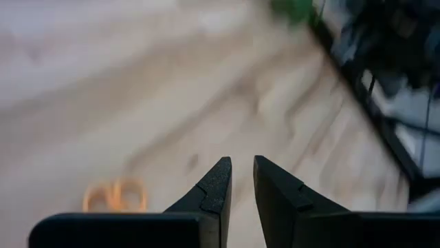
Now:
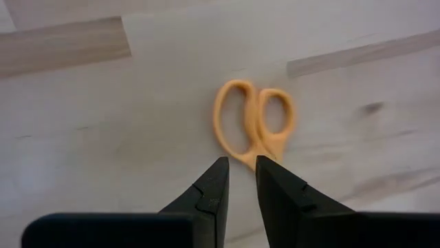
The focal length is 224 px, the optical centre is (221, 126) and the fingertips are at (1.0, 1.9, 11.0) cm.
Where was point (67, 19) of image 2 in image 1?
out of view
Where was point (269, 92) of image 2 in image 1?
[120, 183]
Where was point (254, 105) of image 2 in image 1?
[113, 197]
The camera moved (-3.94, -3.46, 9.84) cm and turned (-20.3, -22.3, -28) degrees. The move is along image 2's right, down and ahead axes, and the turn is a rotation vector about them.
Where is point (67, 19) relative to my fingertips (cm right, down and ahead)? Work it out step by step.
Match in image 1: out of view, so can't triangulate
Depth ≈ 11.9 cm
Right of the camera ≈ -8.3 cm
Down from the camera ≈ -5.8 cm
From the fingertips = (right, down, depth) − fingertips = (-8.3, -5.8, 11.9) − (1.0, 1.9, 11.0) = (-9.3, -7.7, 0.9) cm
Is that point where the fingertips would close? no
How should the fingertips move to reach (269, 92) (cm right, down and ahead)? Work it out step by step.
Match in image 1: (120, 183)
Lens distortion: small
Without the rotation = (120, 183) rotated by (20.3, 22.3, 28) degrees = (216, 74)
Parallax in x = 216 − 269 = -53 px
Pixels from centre = 216 − 221 = -5 px
Depth = (focal length × move right − pixels from centre × move ahead) ÷ parallax = (224 × (-3.94) − (-5) × 9.84) ÷ (-53) = (-882.56 − (-49.2)) ÷ (-53) = -833.36 ÷ (-53) = 15.7 cm
Right of the camera = (x − centre x) × depth ÷ focal length = (269 − 221) × 15.7 ÷ 224 = 3.4 cm
Down from the camera = (y − centre y) × depth ÷ focal length = (92 − 126) × 15.7 ÷ 224 = -2.4 cm
From the fingertips = (right, down, depth) − fingertips = (3.4, -2.4, 15.7) − (1.0, 1.9, 11.0) = (2.4, -4.3, 4.7) cm
Is that point where the fingertips would close? no
